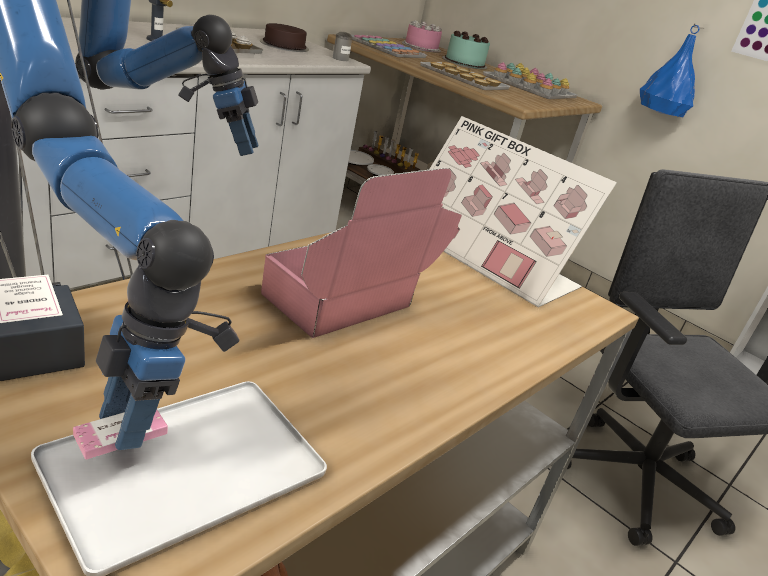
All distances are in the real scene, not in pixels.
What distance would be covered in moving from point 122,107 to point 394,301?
1.338 metres

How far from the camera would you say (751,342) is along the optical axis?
2859 millimetres

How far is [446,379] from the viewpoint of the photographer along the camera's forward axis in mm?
1067

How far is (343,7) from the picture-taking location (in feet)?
10.612

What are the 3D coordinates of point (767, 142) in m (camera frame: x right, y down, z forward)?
(1.576, -0.598, 2.649)

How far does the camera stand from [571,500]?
6.538ft

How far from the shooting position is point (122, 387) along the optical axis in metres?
0.759

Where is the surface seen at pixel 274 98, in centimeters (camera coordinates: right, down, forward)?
(-41.7, -72.1, 245.3)

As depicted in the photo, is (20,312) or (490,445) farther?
(490,445)

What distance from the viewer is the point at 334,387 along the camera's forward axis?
98.9 centimetres

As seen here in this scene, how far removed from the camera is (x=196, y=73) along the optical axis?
84.42 inches

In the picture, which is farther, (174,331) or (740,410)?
(740,410)

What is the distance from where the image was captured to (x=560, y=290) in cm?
144.2

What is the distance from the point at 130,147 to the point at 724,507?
2281mm

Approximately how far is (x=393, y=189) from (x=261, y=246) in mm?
1861

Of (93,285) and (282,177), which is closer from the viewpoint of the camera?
(93,285)

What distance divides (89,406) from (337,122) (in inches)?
82.55

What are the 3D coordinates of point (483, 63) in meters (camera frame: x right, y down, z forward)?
(0.499, -1.126, 3.232)

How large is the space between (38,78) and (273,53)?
182.3 cm

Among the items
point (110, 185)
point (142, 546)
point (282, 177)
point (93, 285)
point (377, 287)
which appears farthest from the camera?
point (282, 177)

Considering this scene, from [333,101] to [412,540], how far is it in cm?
194.2

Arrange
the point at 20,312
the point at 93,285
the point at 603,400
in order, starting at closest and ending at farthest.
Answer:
1. the point at 20,312
2. the point at 93,285
3. the point at 603,400

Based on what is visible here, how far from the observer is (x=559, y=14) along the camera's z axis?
3121mm
